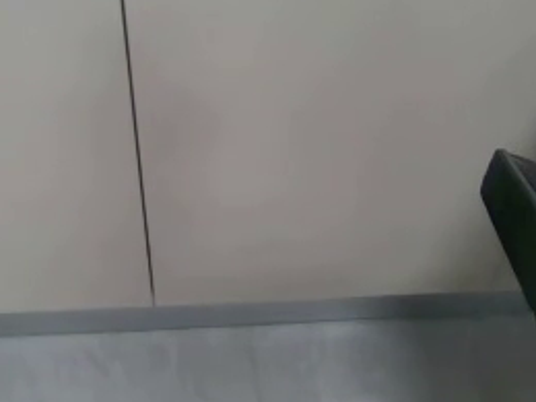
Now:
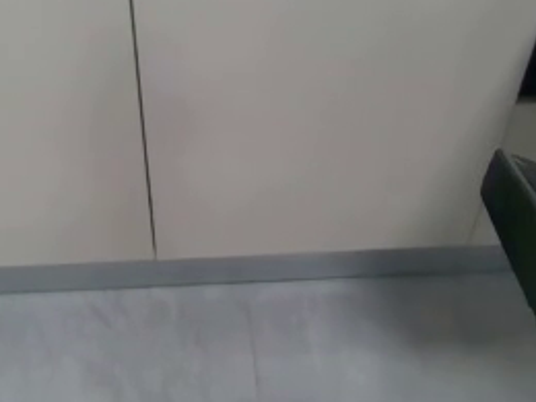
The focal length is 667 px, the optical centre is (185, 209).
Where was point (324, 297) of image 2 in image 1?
[334, 341]
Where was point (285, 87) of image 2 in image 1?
[296, 130]
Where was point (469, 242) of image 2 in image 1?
[492, 287]
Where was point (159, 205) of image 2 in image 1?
[158, 251]
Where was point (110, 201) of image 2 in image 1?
[105, 247]
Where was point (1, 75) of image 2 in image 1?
out of view
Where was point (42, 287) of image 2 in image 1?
[33, 330]
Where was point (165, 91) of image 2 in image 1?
[165, 135]
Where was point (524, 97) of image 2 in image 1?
out of view
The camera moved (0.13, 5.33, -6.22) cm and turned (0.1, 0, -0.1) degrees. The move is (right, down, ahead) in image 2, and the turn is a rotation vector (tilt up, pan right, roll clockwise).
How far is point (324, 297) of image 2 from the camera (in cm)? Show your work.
In image 1: (334, 341)
Lens distortion: small
Without the rotation = (334, 341) rotated by (-0.1, 0, 0.1) degrees = (334, 342)
Disparity in y = 342 - 297 = 45 px
Pixels from centre = 342 - 209 = 133 px
Depth = (focal length · move down - pixels from centre · move ahead) / disparity = (667 · 5.33 - 133 · (-6.22)) / 45 = (3555.11 - (-827.26)) / 45 = 4382.37 / 45 = 97.4 cm
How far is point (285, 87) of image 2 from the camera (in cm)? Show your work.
In image 1: (296, 130)
Lens distortion: small
Without the rotation = (296, 130) rotated by (-0.1, 0, 0.1) degrees = (296, 131)
Disparity in y = 131 - 87 = 44 px
Pixels from centre = 131 - 209 = -78 px
Depth = (focal length · move down - pixels from centre · move ahead) / disparity = (667 · 5.33 - (-78) · (-6.22)) / 44 = (3555.11 - 485.16) / 44 = 3069.95 / 44 = 69.8 cm
